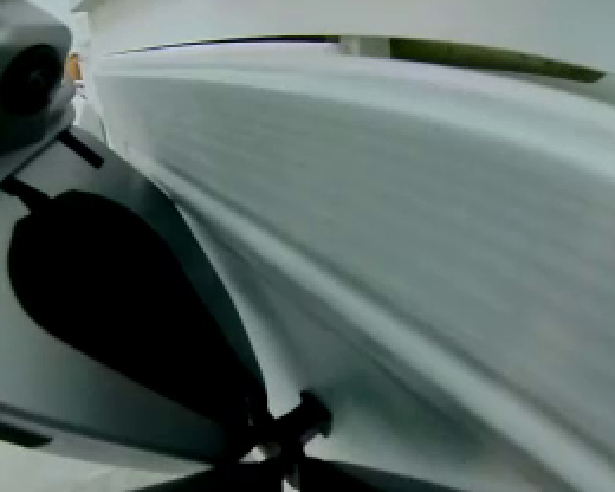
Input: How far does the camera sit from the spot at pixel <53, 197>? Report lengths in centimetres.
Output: 8.9 centimetres
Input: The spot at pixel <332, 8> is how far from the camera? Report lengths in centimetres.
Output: 20.6 centimetres
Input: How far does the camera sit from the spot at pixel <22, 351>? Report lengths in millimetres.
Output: 67 millimetres
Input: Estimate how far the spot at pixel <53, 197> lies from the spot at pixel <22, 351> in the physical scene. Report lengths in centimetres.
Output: 4.4 centimetres
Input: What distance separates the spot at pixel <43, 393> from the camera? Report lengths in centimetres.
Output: 6.7 centimetres
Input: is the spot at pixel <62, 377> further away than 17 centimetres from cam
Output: no
